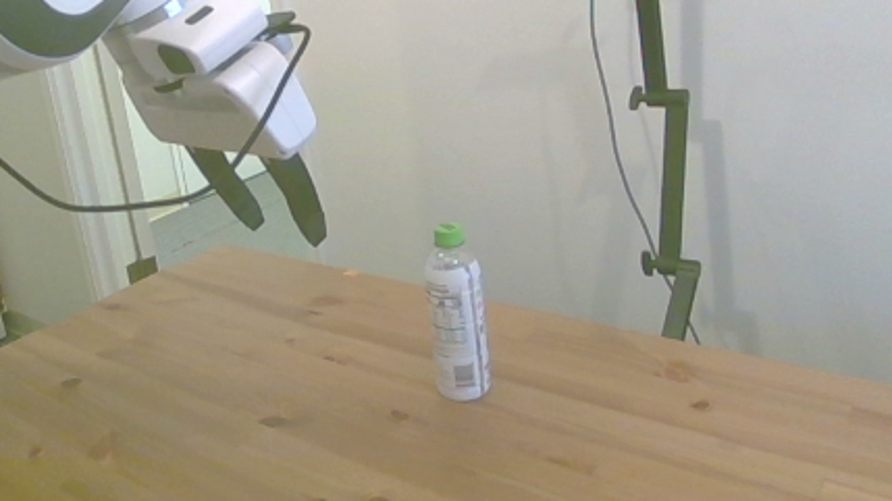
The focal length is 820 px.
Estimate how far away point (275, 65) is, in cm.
56.0
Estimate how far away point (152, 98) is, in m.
0.67
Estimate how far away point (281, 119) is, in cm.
56.0
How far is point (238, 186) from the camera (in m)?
0.71
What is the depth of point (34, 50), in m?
0.50
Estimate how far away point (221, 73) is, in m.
0.55
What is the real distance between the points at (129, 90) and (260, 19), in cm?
17.5
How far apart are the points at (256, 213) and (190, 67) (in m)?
0.21
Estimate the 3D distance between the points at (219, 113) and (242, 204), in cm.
13.5
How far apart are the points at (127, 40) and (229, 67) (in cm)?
7.9
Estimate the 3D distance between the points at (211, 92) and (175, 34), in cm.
5.6
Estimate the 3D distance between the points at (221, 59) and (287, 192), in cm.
12.7
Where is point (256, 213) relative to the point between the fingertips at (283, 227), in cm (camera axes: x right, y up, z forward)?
-2.6, 1.0, 2.9
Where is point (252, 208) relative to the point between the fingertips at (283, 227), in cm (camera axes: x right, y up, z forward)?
-2.9, 1.4, 2.6
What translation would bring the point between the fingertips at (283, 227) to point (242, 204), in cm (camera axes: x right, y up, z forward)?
-3.7, 1.8, 1.9
